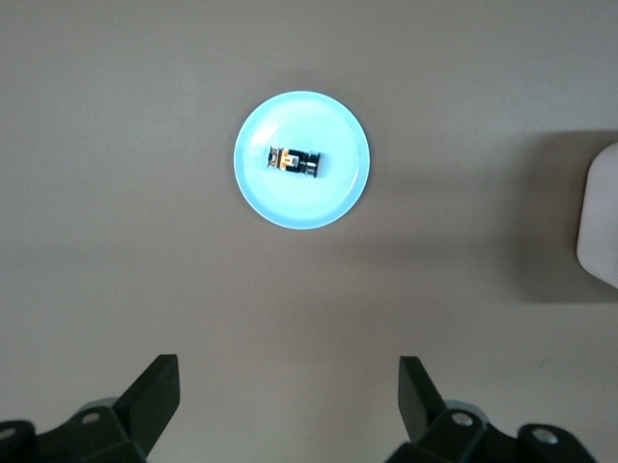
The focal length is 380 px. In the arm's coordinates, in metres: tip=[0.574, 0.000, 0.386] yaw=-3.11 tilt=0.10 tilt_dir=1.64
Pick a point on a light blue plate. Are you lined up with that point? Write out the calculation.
Light blue plate: pixel (303, 121)
Where the gripper would land: (304, 228)
Error right in the image ≈ 0.003 m
Error up in the image ≈ 0.151 m
Image right, in the arm's axes = (cos(yaw), sin(yaw)) = (cos(-3.11), sin(-3.11)) = (-1.000, -0.032)
Image up, in the arm's axes = (-sin(yaw), cos(yaw)) = (0.032, -1.000)
Move = error right × image right + error up × image up = 0.003 × (-1.000, -0.032) + 0.151 × (0.032, -1.000) = (0.002, -0.151) m
Target = tip + move = (0.574, 0.000) + (0.002, -0.151) = (0.576, -0.151) m
Length of the move = √(0.002² + (-0.151)²) = 0.151 m
Lined up (within 0.02 m)? 0.151 ≥ 0.02, so no
